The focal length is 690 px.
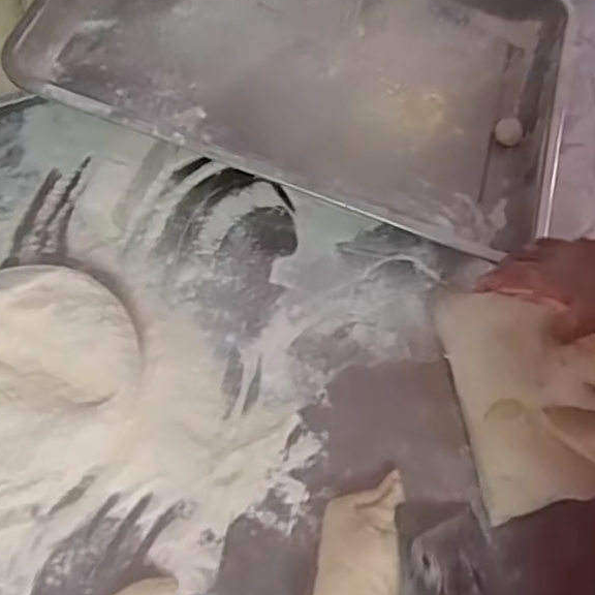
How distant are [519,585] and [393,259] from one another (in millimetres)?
272

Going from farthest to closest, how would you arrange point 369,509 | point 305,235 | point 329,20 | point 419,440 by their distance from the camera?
point 329,20
point 305,235
point 419,440
point 369,509

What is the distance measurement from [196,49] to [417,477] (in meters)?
0.44

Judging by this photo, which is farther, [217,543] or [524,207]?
[524,207]

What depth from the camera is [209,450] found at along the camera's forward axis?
558 mm

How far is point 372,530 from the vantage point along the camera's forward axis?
1.603 feet

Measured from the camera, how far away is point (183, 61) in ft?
2.12

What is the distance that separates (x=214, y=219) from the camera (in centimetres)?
64.7

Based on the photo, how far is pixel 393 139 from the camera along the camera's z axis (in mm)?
673

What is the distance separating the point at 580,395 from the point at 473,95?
34.7 cm

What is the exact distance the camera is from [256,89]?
0.66 meters

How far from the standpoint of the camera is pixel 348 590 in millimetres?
470

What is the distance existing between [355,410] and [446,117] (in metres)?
0.32

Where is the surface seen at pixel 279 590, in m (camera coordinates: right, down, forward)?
(-0.013, 0.206, 0.532)

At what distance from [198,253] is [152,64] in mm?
188

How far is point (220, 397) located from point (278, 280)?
0.11 metres

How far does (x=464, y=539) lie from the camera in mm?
530

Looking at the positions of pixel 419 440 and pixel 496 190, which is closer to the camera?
pixel 419 440

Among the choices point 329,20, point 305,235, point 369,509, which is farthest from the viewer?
point 329,20

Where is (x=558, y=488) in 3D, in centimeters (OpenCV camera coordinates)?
(18.8, 13.4, 52.2)

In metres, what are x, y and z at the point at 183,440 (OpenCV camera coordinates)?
(-0.088, 0.108, 0.560)

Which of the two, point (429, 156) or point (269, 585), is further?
point (429, 156)

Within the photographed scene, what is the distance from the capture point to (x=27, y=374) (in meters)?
0.52
